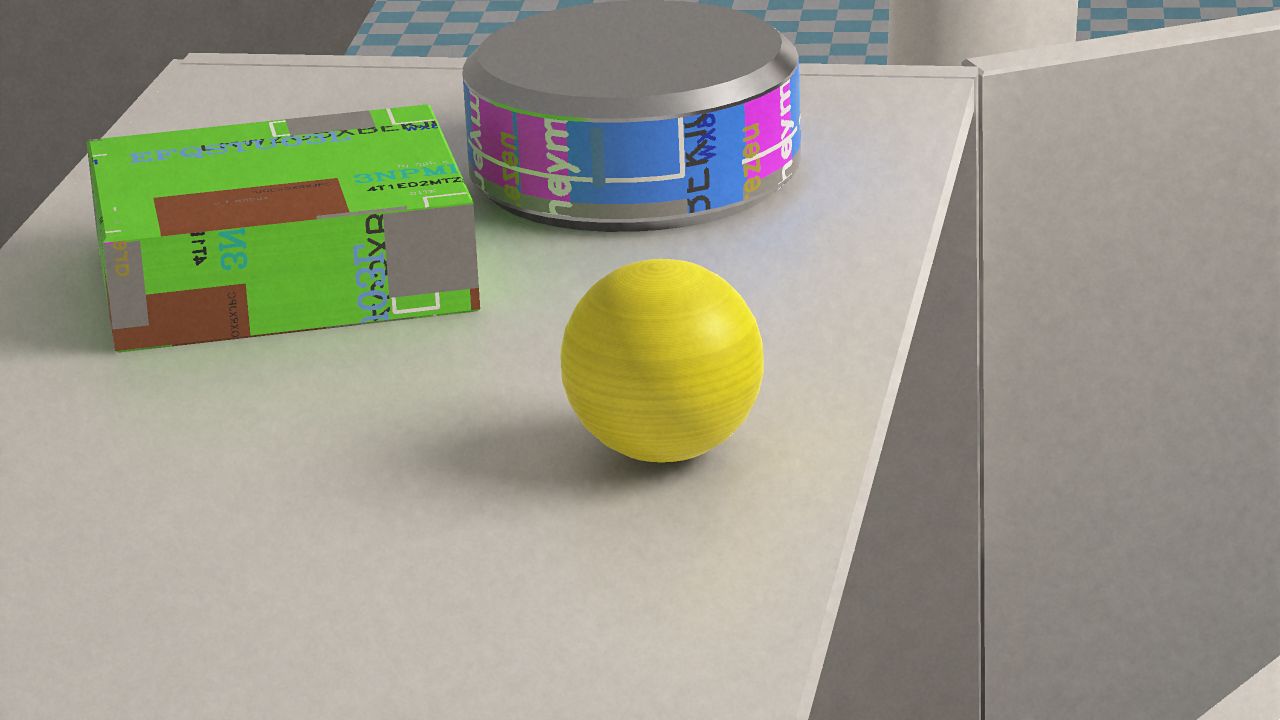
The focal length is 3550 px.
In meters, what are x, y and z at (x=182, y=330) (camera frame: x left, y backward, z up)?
(0.105, -0.818, 0.007)

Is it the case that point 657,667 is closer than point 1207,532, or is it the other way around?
point 657,667

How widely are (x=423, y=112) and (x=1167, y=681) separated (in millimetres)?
328

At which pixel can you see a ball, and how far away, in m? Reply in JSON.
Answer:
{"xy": [662, 360], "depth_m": 0.725}

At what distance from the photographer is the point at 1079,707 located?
106.3cm

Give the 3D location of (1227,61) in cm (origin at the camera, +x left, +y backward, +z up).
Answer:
(-16.5, -99.8, 8.4)

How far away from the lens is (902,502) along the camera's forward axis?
102.4 centimetres

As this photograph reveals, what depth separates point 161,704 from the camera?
66.3 cm

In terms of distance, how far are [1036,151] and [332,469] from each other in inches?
11.92

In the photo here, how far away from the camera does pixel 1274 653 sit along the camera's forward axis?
1.080 m

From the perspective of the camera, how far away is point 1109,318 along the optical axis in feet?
3.333

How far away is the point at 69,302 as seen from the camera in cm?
84.8

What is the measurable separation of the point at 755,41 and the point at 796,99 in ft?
0.061

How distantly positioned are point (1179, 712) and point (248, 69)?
1.119 ft

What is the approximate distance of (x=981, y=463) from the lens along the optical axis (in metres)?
1.022

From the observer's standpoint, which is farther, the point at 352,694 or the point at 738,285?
the point at 738,285

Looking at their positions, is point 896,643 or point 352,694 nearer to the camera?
point 352,694

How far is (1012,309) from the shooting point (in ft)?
3.294
